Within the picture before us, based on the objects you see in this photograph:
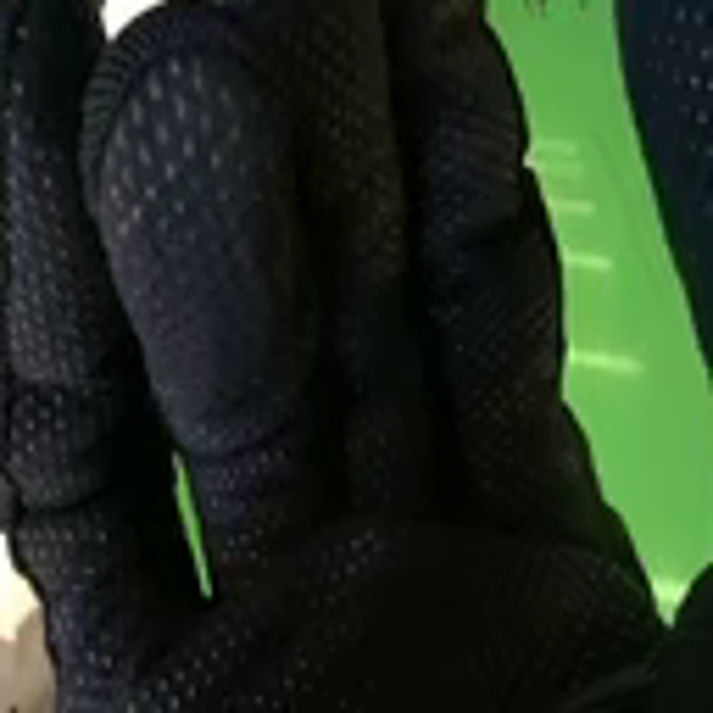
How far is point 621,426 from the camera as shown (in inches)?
32.49

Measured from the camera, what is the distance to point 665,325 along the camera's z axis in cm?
79.5

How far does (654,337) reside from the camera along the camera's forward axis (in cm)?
80.0

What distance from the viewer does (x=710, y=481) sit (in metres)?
0.813

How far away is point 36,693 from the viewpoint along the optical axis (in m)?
2.842

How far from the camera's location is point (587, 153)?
0.788 m

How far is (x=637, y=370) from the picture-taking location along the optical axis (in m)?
0.810

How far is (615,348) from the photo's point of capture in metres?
0.812
